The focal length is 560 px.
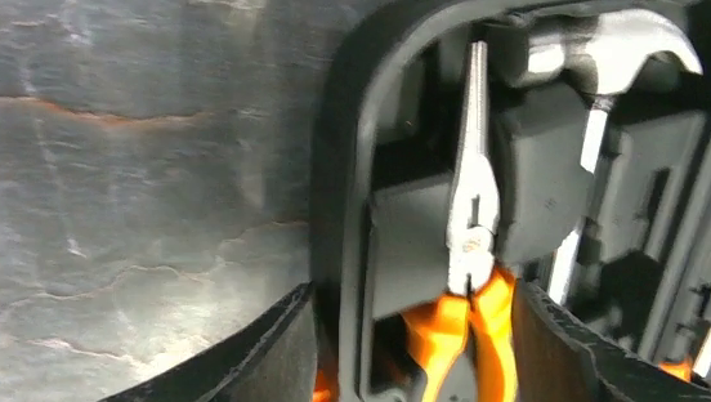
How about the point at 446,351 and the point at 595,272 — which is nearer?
the point at 446,351

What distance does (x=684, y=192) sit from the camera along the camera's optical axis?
0.191 m

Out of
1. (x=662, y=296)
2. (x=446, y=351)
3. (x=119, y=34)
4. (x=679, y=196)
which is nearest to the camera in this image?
(x=119, y=34)

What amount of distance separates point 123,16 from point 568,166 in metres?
0.119

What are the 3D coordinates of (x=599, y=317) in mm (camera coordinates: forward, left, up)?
(221, -102, -49)

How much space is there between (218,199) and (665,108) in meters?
0.143

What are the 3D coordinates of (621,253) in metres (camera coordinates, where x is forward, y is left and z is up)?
(0.197, -0.099, -0.019)

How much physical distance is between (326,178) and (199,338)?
5.9 centimetres

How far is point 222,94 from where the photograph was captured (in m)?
0.131

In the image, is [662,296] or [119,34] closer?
[119,34]

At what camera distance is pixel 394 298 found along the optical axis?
15.3cm

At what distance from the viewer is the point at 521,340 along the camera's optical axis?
13.2 cm

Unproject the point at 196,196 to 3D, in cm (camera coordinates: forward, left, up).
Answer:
(13.9, 3.7, 0.1)

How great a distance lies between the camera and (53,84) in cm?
11.6

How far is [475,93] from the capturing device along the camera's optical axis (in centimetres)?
14.3

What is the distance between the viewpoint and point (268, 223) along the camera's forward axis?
152 mm

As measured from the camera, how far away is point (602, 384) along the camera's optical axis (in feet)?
0.250

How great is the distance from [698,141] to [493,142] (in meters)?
0.084

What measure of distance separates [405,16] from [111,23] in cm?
6.0

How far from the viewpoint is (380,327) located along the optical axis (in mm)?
171

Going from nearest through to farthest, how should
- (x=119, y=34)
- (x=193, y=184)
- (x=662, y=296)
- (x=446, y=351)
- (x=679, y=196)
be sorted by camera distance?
(x=119, y=34)
(x=193, y=184)
(x=446, y=351)
(x=679, y=196)
(x=662, y=296)

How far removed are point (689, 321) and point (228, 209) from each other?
219 mm

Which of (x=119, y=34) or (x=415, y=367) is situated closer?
(x=119, y=34)
